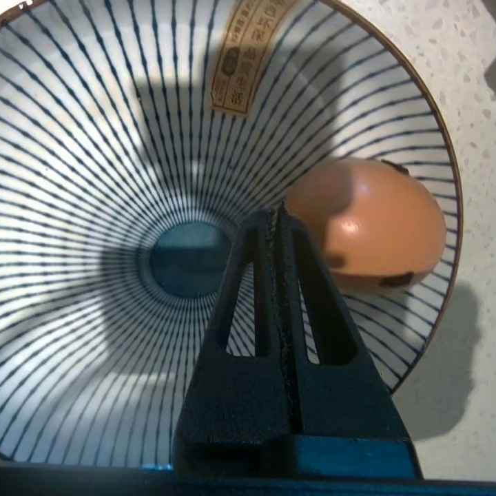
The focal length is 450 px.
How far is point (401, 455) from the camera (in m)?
0.070
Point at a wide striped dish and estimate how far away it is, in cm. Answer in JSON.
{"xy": [27, 206], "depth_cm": 14.6}
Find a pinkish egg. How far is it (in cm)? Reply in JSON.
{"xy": [371, 220], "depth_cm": 13.6}
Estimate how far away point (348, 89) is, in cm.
14.6
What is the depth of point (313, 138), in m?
0.156
